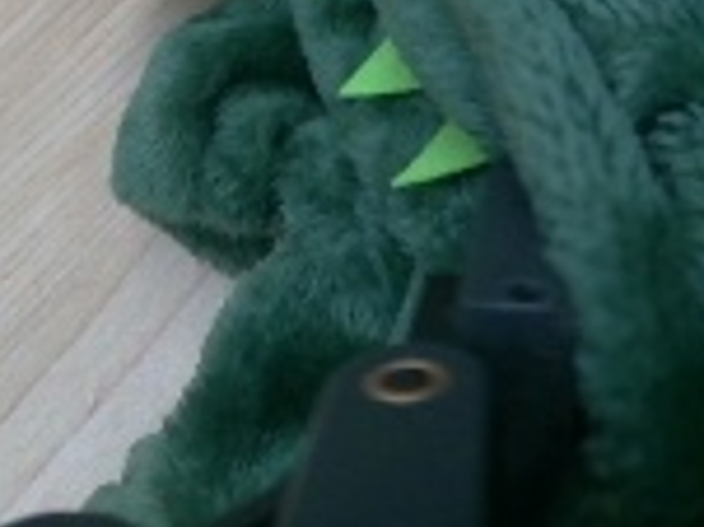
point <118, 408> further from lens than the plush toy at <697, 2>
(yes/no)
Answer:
Yes
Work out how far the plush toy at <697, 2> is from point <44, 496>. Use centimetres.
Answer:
14.5 centimetres
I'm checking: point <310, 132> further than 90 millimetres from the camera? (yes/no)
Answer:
Yes
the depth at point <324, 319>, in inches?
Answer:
5.3 inches
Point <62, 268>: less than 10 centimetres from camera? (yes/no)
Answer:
No
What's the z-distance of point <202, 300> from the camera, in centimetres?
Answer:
19.0 centimetres
